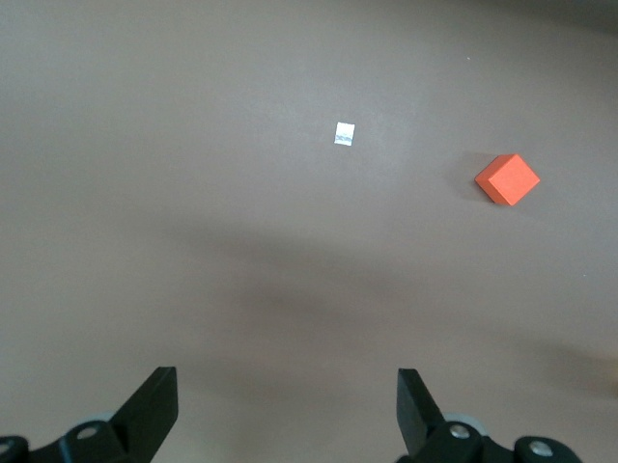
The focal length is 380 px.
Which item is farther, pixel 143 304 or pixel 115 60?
pixel 143 304

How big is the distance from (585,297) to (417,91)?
0.40m

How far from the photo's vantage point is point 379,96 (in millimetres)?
515

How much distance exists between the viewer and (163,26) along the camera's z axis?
50.7cm

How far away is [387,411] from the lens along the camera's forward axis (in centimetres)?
59.6

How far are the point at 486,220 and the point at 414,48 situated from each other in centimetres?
26.0

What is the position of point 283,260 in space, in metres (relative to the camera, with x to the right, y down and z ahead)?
(-0.043, 0.038, 0.558)

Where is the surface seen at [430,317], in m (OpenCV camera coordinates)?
(0.179, 0.125, 0.567)

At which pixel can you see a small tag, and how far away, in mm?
[345,135], 525 mm

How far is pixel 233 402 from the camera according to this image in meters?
0.60

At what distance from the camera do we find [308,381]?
1.939 ft

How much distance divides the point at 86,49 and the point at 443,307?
632 millimetres

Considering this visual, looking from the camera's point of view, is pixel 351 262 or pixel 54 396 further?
pixel 54 396

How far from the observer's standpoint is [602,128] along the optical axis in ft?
1.68

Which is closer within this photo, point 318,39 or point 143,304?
point 318,39

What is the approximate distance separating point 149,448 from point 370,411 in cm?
54.0

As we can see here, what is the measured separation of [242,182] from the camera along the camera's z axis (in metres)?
0.54

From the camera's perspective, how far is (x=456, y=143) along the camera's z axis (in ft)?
1.71
